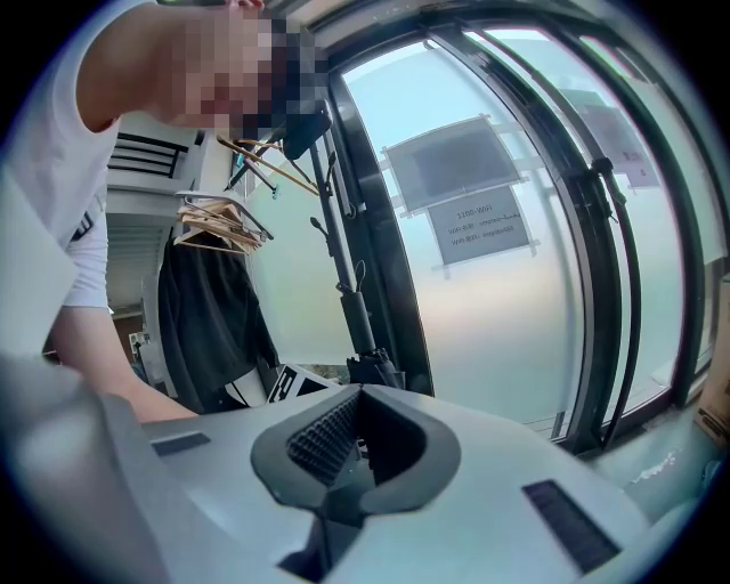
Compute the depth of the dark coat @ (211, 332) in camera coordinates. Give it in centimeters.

about 53 centimeters

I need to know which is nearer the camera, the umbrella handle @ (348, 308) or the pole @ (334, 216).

the umbrella handle

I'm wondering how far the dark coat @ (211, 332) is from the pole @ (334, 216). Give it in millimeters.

about 642 millimeters

